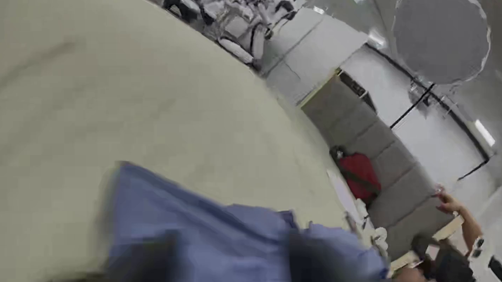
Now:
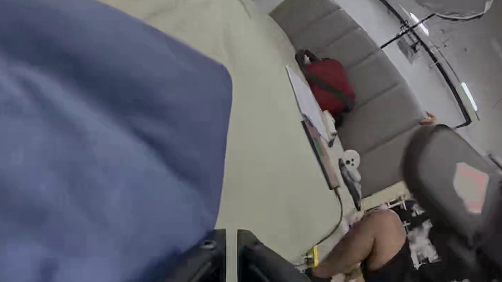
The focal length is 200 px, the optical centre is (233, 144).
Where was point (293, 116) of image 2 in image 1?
[339, 215]
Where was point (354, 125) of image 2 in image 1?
[381, 205]
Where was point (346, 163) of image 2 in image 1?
[376, 238]
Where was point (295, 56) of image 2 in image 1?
[329, 153]
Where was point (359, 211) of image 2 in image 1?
[388, 273]
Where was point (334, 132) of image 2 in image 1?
[366, 215]
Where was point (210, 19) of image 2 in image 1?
[286, 151]
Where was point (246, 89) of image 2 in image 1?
[316, 208]
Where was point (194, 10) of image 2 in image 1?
[277, 148]
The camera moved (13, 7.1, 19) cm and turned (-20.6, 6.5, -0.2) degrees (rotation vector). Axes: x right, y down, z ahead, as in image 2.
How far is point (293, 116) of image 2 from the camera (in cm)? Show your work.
In image 1: (339, 215)
Lens distortion: too large to triangulate
Estimated depth ≈ 41.1 cm
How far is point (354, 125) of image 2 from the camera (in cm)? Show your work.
In image 1: (381, 205)
Lens distortion: too large to triangulate
Estimated depth ≈ 68.0 cm
